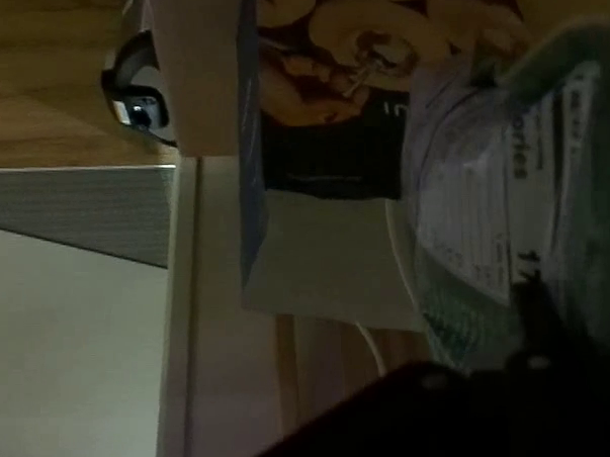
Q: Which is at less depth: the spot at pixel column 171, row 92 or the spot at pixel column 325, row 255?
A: The spot at pixel column 325, row 255 is closest.
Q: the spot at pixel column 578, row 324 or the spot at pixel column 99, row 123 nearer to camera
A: The spot at pixel column 578, row 324.
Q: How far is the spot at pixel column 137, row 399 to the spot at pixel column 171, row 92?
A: Just about 4.2 feet.
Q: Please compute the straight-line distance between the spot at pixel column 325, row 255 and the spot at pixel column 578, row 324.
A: I'd say 1.0 feet.
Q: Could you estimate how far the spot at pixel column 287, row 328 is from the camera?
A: It's roughly 4.5 feet from the lens.
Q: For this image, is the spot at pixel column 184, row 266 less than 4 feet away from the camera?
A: Nope.
